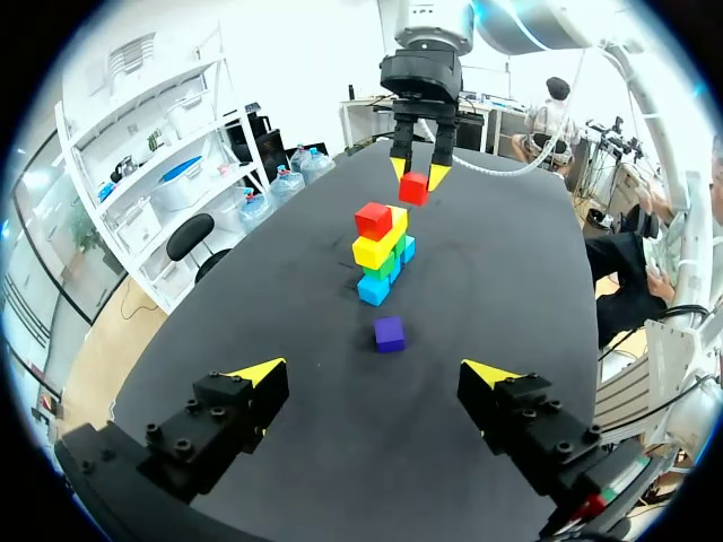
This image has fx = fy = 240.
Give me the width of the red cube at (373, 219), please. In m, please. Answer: 0.040 m.
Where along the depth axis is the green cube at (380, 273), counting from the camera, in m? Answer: 0.290 m.
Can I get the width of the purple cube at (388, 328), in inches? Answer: 1.2 in.
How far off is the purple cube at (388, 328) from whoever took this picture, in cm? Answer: 26.0 cm.
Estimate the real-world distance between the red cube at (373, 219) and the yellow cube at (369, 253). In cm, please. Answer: 3.9 cm.
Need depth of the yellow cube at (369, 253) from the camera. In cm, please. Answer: 26.3 cm.
